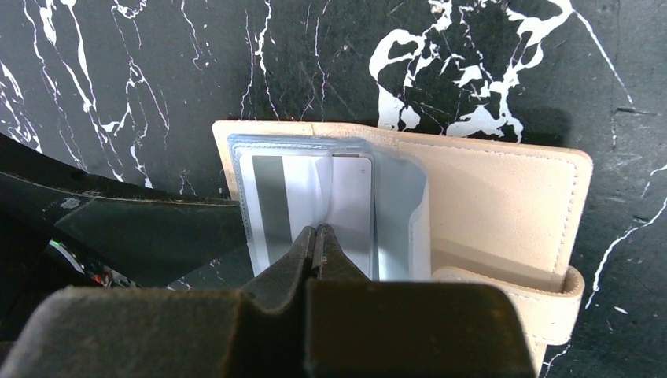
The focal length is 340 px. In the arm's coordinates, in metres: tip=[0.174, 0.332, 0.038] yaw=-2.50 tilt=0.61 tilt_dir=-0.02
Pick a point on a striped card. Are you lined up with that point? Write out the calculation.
Striped card: pixel (267, 206)
Where the gripper would land if lowered vertically: (340, 208)
Gap right in the picture ~ -0.022 m
Gap up in the picture ~ 0.009 m
Picture right, in the arm's axes = (cos(yaw), sin(yaw)) = (cos(-2.50), sin(-2.50)) = (-0.801, -0.598)
Picture up, in the arm's axes = (-sin(yaw), cos(yaw)) = (0.598, -0.801)
Move = gap right * picture right + gap up * picture up = -0.022 * (-0.801, -0.598) + 0.009 * (0.598, -0.801) = (0.023, 0.006) m
Goal = tip + move = (0.174, 0.332) + (0.023, 0.006) = (0.197, 0.338) m
Length of the move = sqrt(0.023**2 + 0.006**2) = 0.024 m
Lined up (within 0.02 m)? 0.024 >= 0.02, so no
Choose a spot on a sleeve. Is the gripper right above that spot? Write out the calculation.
Sleeve: pixel (397, 228)
Where the gripper would land if lowered vertically: (340, 208)
Gap right in the picture ~ 0.033 m
Gap up in the picture ~ 0.005 m (as if seen from straight overhead; perspective puts the point's pixel below the landing spot)
Picture right, in the arm's axes = (cos(yaw), sin(yaw)) = (cos(-2.50), sin(-2.50)) = (-0.801, -0.598)
Picture up, in the arm's axes = (-sin(yaw), cos(yaw)) = (0.598, -0.801)
Move = gap right * picture right + gap up * picture up = 0.033 * (-0.801, -0.598) + 0.005 * (0.598, -0.801) = (-0.023, -0.024) m
Goal = tip + move = (0.174, 0.332) + (-0.023, -0.024) = (0.151, 0.308) m
Length of the move = sqrt((-0.023)**2 + (-0.024)**2) = 0.033 m
Lined up (within 0.02 m)? 0.033 >= 0.02, so no
